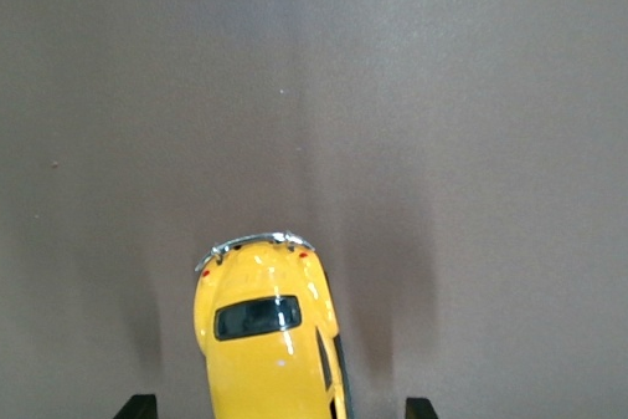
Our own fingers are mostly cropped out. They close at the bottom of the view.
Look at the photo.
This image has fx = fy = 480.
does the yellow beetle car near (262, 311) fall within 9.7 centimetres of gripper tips yep
